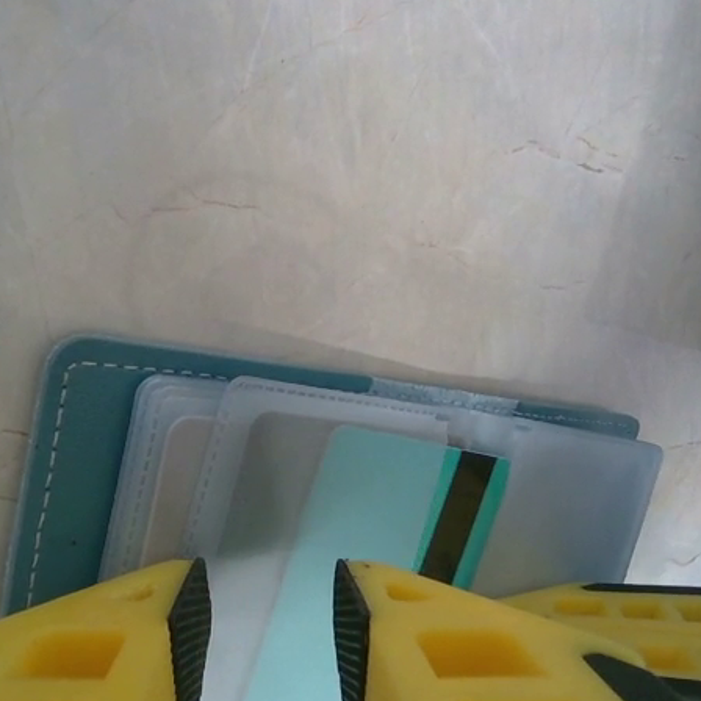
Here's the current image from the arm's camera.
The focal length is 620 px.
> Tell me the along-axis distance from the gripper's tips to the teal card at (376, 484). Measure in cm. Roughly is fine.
2 cm
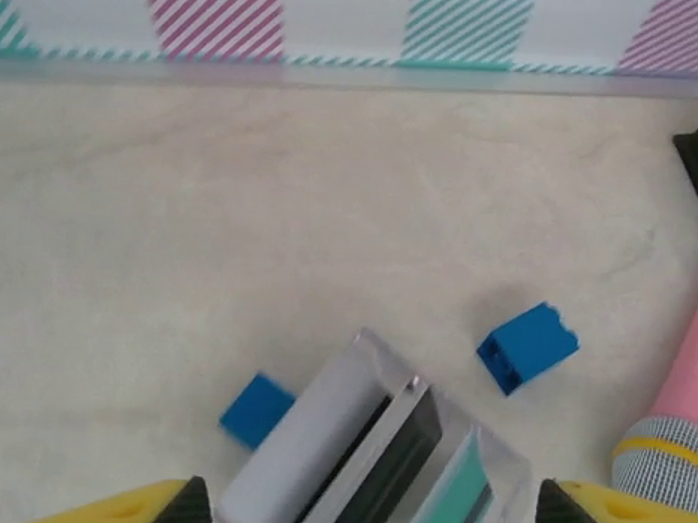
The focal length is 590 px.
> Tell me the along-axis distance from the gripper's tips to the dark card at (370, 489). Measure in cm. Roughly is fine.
11 cm
